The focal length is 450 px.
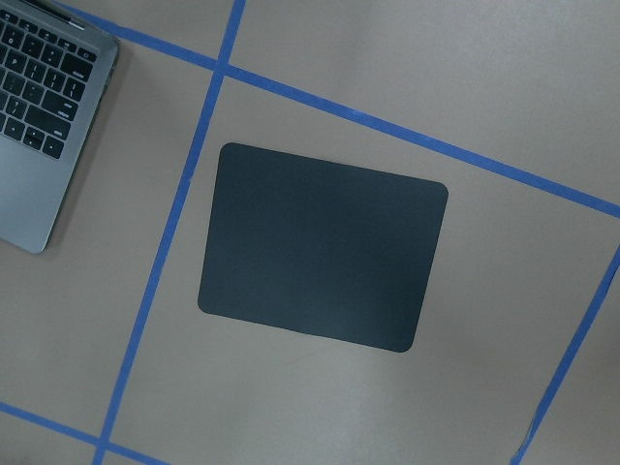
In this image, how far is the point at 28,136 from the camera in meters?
0.405

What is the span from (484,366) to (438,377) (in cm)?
4.5

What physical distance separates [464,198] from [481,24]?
147 mm

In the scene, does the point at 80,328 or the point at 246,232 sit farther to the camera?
the point at 80,328

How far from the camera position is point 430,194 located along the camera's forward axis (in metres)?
0.402

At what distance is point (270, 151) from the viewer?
15.89 inches

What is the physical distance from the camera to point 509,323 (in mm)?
418

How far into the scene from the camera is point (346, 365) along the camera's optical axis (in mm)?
435

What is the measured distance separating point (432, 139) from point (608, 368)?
0.275 m

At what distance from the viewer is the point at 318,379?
43.9 cm

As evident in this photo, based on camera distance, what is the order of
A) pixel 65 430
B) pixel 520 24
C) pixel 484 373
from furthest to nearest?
pixel 65 430 > pixel 484 373 > pixel 520 24

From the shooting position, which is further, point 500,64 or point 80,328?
point 80,328

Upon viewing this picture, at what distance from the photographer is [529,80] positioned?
381 mm

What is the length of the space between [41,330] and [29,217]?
0.382 ft

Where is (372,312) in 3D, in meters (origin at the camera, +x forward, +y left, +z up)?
(0.424, -0.059, -0.077)

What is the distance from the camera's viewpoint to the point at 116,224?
0.424 m

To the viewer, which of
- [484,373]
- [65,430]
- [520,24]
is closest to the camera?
[520,24]

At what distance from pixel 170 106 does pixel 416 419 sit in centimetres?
37.9

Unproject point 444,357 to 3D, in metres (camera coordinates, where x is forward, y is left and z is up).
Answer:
(0.428, -0.128, -0.122)

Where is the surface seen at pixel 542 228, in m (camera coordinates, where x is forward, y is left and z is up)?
(0.402, -0.209, 0.002)

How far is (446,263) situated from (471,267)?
2.3cm

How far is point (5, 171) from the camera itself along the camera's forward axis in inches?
16.31
